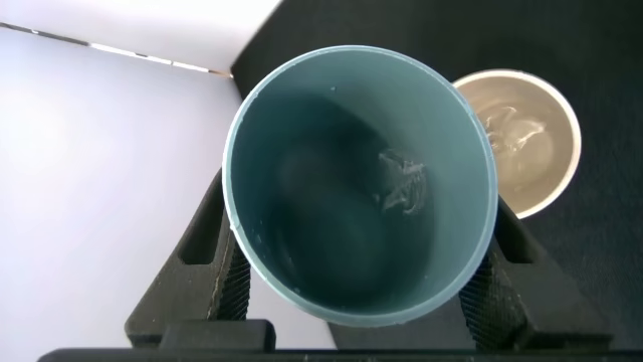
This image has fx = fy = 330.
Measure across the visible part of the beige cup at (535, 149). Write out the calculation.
True span ~ 7.0 cm
Opposite edges: (502, 70), (555, 197)
Span in pixels = sqrt((555 - 502)**2 + (197 - 70)**2) = 138 px
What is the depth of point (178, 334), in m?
0.063
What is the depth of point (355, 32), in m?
0.341
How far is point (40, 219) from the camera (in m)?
0.271
